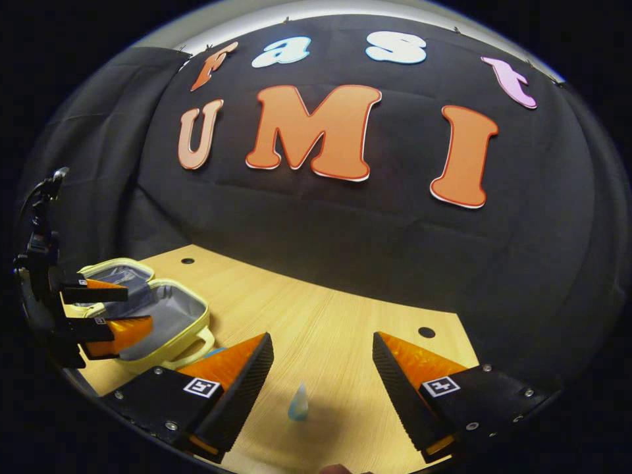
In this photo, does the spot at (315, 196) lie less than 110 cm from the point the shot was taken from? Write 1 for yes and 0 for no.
1
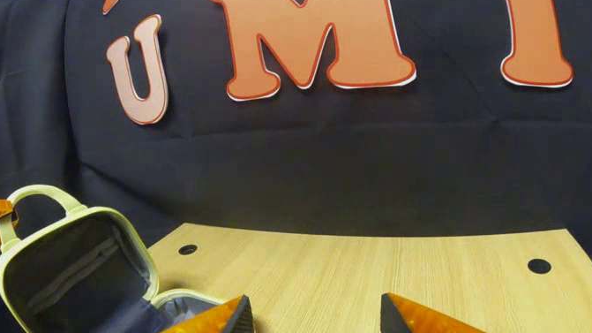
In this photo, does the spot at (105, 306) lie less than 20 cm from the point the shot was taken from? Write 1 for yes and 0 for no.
0
